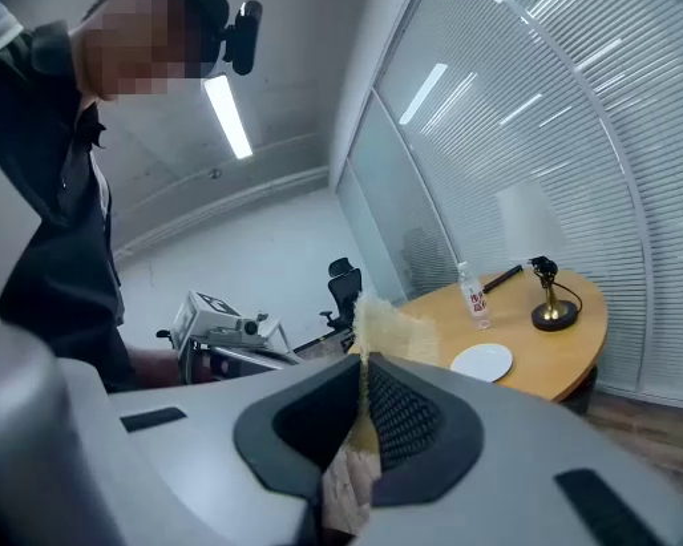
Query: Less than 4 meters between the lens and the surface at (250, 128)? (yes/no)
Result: Yes
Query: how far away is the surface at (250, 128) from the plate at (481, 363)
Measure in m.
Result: The distance is about 3.48 meters.
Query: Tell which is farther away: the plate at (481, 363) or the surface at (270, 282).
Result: I'd go with the surface at (270, 282).
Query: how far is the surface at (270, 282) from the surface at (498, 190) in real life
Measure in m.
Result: They're about 3.28 meters apart.
